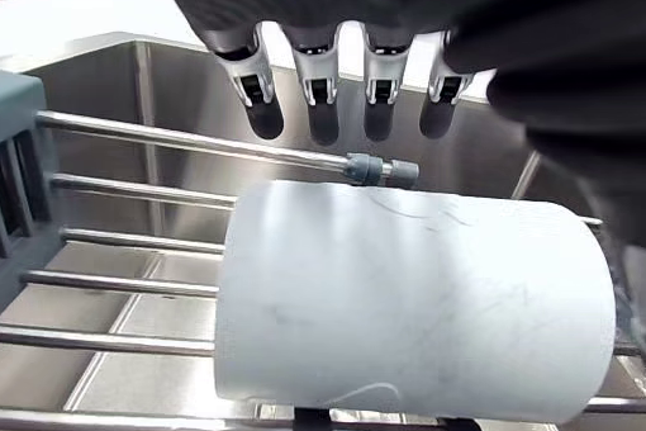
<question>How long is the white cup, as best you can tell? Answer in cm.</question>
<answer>11.3</answer>
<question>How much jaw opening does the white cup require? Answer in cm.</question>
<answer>6.6</answer>
